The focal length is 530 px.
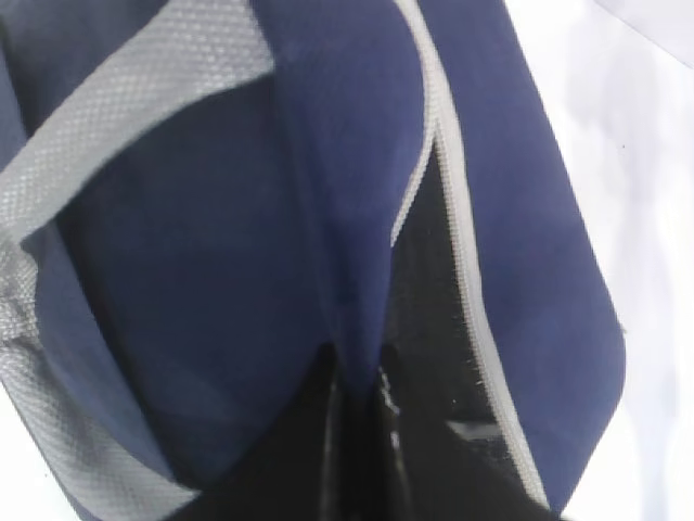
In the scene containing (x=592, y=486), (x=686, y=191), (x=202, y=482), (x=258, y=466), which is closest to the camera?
(x=258, y=466)

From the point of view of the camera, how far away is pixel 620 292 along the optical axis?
52.6cm

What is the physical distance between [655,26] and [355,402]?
2.294 ft

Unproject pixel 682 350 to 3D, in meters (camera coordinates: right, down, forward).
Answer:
(0.362, 0.116, 0.581)

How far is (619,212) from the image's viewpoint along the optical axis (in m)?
0.547

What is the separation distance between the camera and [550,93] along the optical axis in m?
0.511

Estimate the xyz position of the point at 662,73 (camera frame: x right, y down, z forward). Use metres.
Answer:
(0.381, -0.205, 0.652)

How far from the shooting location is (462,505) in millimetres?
68

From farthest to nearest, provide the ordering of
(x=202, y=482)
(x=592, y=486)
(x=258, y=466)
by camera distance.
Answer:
1. (x=592, y=486)
2. (x=202, y=482)
3. (x=258, y=466)

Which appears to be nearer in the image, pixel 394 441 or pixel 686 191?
pixel 394 441

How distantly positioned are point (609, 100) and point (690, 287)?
23.0 centimetres

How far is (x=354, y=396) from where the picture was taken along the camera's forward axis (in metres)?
0.103

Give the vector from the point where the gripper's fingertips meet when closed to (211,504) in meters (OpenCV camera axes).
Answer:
(-0.019, 0.001, -0.052)

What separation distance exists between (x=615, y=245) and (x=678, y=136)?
0.219 metres

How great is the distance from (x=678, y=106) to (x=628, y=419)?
39.2cm

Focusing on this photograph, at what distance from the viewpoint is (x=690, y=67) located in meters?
0.698

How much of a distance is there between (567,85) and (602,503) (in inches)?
15.24

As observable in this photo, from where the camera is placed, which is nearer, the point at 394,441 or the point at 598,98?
the point at 394,441

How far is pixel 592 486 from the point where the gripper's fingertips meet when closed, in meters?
0.439

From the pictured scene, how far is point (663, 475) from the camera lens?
52.8 cm

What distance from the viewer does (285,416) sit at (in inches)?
3.71

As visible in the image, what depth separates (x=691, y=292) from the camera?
0.607 meters

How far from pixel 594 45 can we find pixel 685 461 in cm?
44.6

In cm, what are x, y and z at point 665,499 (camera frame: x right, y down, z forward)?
(31.2, 25.2, 52.5)

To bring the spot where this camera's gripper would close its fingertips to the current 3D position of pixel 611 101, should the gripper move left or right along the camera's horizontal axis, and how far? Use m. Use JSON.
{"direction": "right", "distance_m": 0.279}

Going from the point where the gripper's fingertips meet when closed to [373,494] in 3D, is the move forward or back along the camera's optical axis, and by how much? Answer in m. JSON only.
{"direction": "back", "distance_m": 0.026}

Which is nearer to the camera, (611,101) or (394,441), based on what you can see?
(394,441)
